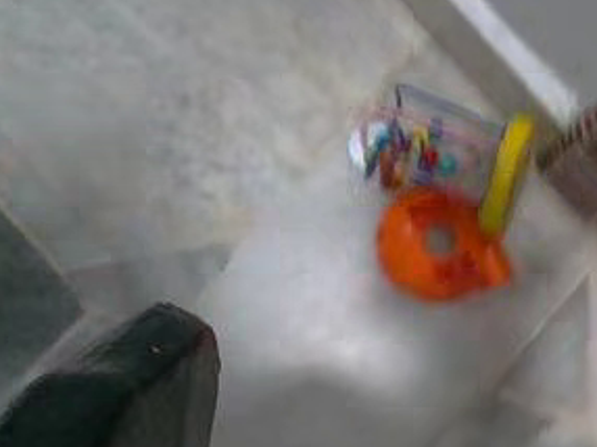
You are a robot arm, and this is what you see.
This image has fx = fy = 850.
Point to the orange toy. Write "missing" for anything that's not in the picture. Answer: column 437, row 247
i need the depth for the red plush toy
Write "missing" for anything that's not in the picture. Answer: missing
